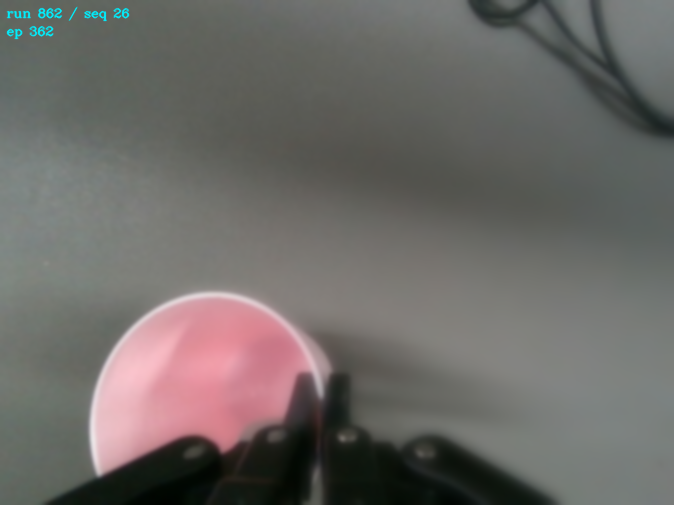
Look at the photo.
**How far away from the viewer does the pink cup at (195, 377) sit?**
0.191 m

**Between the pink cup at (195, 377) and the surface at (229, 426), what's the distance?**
0.029 m

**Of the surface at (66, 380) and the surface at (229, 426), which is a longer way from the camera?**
the surface at (66, 380)

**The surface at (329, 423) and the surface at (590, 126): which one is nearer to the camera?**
the surface at (329, 423)

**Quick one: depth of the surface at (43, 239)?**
0.242 m

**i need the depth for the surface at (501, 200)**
0.238 m

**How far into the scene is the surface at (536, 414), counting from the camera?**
0.231 m

